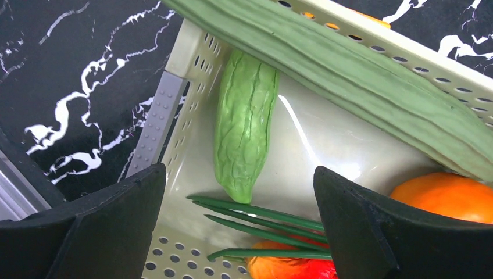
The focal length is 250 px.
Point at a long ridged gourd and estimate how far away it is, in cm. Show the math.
Position in the image: (360, 87)
Opposite edges: (323, 96), (354, 42)
Size in the image = √((354 − 323)² + (96 − 42)²) = 62 px
Actual size ≈ 3.1 cm
Depth = focal length × actual size ÷ size in the image = 250 × 3.1 ÷ 62 = 12.5 cm
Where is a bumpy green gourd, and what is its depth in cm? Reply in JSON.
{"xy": [243, 133], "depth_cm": 17.8}
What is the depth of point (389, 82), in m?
0.134
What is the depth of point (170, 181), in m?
0.225
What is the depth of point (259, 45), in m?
0.120
